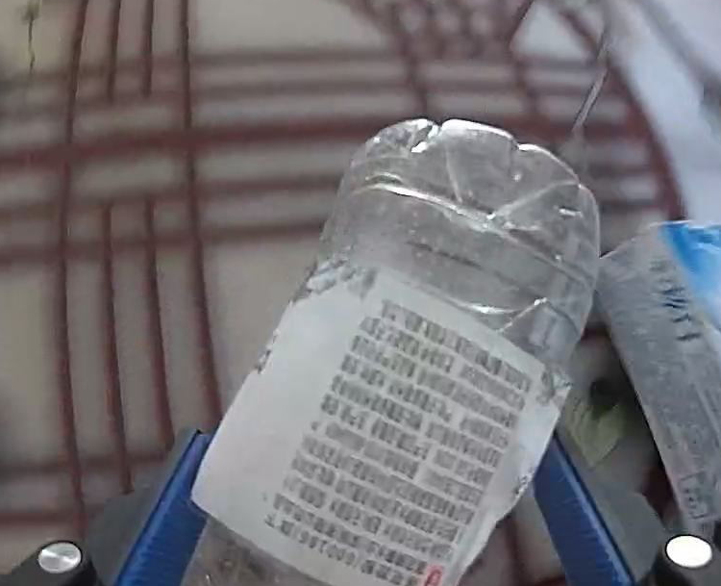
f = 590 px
- i need the depth for the point at (x=419, y=117)
- It's about 8.4 inches away.
- What distance separates the point at (x=597, y=140) from the camera?
- Maybe 9.0 inches.
- The patterned tabletop at pixel (x=151, y=86) is how far from the camera?
- Around 7.7 inches.
- Depth reading at the plastic bottle at pixel (x=430, y=374)?
- Roughly 4.0 inches from the viewpoint.
- Depth order question: does the point at (x=461, y=114) come after the point at (x=372, y=481) going away from the camera? (Y/N)
- Y
- Which of the point at (x=259, y=136) and the point at (x=648, y=105) is at the greater distance from the camera?
- The point at (x=648, y=105) is more distant.
- How far is the patterned tabletop at pixel (x=151, y=86) away from the plastic bottle at pixel (x=430, y=374)?
- Approximately 6.1 inches.
